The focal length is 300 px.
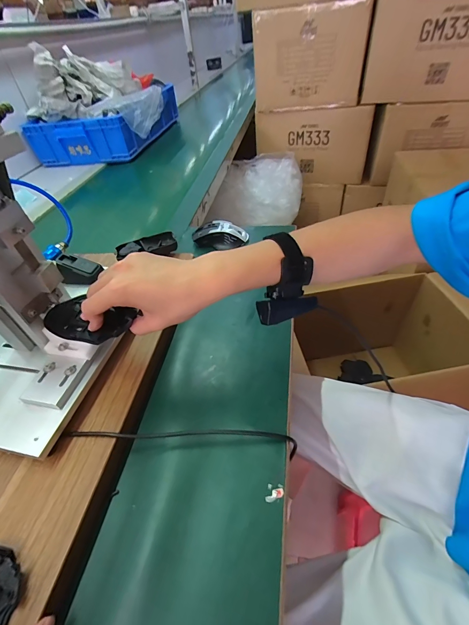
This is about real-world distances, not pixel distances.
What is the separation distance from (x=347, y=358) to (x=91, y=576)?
3.782 feet

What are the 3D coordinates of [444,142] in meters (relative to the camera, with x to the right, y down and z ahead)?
(0.954, -0.774, 1.376)

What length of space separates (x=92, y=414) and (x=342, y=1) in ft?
5.355

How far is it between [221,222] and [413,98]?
1.302 metres

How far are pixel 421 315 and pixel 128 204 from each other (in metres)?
1.233

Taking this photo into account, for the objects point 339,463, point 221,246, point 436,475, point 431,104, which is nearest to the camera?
point 436,475

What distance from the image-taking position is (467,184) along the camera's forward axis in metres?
0.316

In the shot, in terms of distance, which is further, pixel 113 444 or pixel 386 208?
pixel 386 208

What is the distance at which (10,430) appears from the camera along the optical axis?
0.321m

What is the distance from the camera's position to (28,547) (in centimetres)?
26.4

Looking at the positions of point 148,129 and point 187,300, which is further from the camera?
point 148,129

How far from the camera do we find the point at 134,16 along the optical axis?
1872 mm

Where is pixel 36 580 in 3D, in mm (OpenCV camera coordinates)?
(-162, 220, 248)

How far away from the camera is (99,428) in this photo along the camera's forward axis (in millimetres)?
335

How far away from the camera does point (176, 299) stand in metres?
0.310

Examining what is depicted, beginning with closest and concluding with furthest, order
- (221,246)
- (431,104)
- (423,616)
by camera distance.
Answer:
(423,616) < (221,246) < (431,104)

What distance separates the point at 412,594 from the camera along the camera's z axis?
0.342m

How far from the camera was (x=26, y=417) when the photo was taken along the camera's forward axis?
0.330 meters

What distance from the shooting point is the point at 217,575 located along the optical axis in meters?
0.261

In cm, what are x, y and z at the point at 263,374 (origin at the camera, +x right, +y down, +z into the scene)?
(3.8, 8.2, 39.8)

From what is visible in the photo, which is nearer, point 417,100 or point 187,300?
point 187,300

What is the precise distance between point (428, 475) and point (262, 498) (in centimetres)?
25.5

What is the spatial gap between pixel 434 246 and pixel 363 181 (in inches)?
57.57
